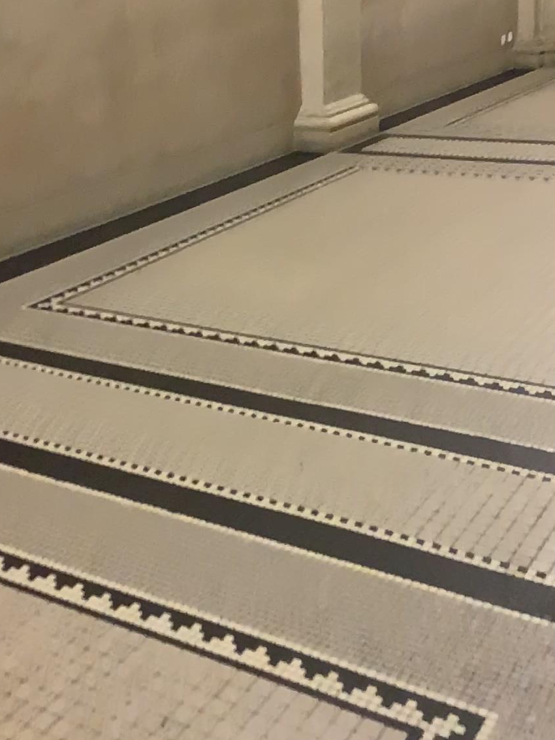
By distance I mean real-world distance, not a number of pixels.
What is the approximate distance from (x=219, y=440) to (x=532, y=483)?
0.86 meters

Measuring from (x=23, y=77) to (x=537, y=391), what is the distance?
2869 millimetres

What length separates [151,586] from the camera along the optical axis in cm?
228

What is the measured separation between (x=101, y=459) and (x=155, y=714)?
1045 millimetres

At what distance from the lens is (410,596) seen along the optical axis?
2204mm

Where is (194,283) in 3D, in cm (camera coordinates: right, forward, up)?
(-34, 423, 35)

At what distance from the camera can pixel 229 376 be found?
334 cm

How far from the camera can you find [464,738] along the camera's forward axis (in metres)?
1.82

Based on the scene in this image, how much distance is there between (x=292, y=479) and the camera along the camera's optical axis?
2693mm

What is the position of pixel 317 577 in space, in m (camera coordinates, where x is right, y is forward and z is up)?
(0.09, 2.29, -0.45)

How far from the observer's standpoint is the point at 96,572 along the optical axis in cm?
235

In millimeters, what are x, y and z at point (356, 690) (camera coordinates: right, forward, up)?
(145, 1935, -588)

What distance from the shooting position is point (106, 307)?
401cm

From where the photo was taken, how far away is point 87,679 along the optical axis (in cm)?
200

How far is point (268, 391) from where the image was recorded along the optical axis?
10.6ft
